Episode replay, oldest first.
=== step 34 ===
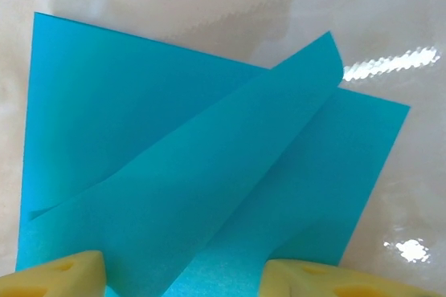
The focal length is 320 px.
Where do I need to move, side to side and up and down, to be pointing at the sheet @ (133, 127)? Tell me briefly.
The offset is 0.015 meters left and 0.041 meters up.
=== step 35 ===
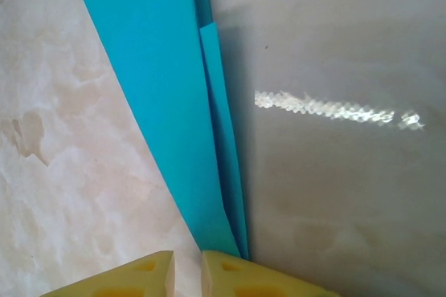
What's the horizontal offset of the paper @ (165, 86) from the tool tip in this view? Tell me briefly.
0.007 meters left or so.
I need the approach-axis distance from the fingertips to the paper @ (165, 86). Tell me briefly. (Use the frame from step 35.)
It's 0.016 meters.
